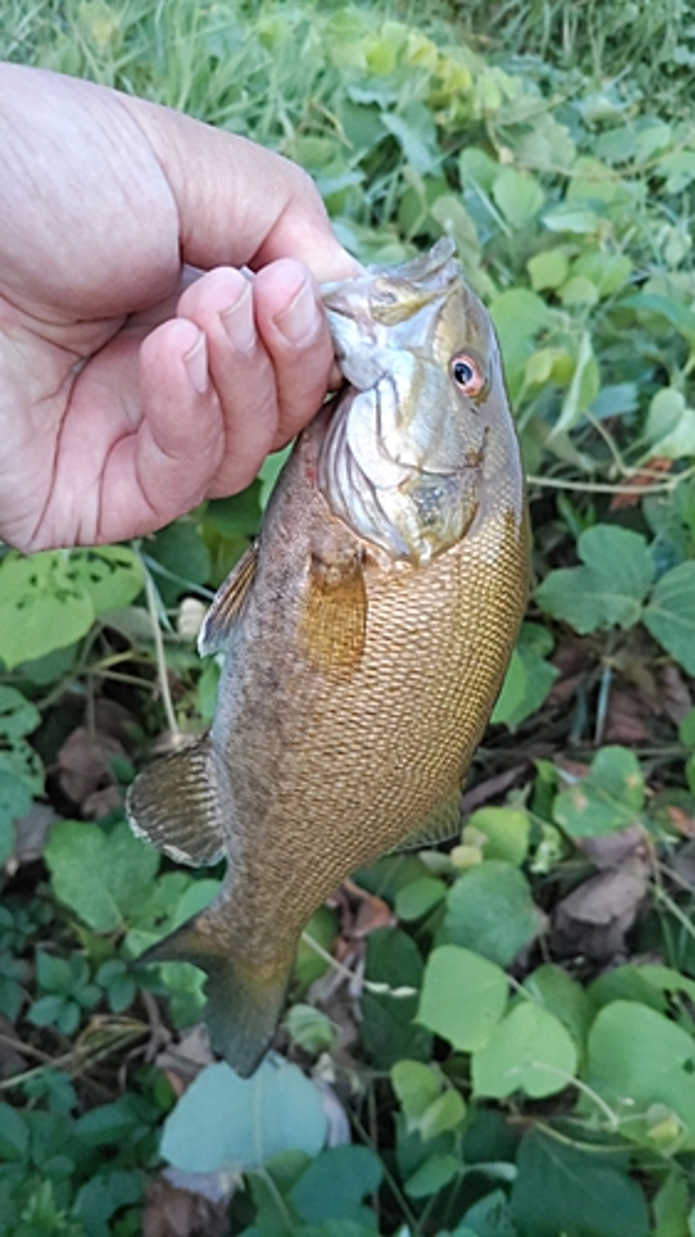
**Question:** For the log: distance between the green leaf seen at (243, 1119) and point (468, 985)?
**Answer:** 12.2 cm

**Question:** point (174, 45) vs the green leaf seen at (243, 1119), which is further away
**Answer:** Point (174, 45)

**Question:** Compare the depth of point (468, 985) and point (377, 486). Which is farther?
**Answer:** Point (468, 985)

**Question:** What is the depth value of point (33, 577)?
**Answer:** 74.2 cm

